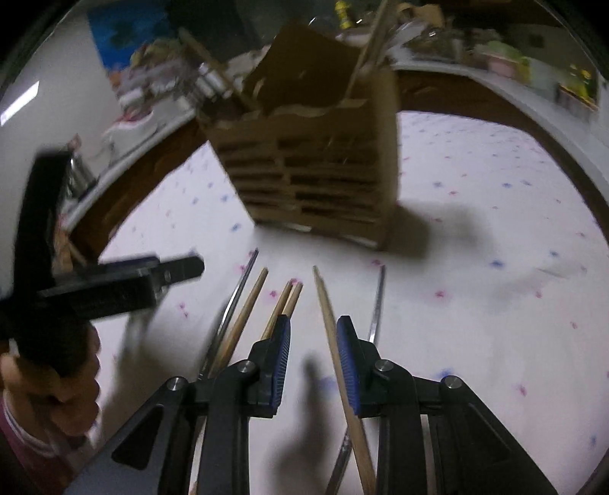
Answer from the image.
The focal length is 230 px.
Pixel (x=279, y=352) and pixel (x=292, y=404): which of them is farther from the lens?
Pixel (x=292, y=404), I'd say.

Say the depth of pixel (x=228, y=316).
179 mm.

Which one is more in the foreground, pixel (x=432, y=179) or pixel (x=292, y=314)?
The nearer one is pixel (x=292, y=314).

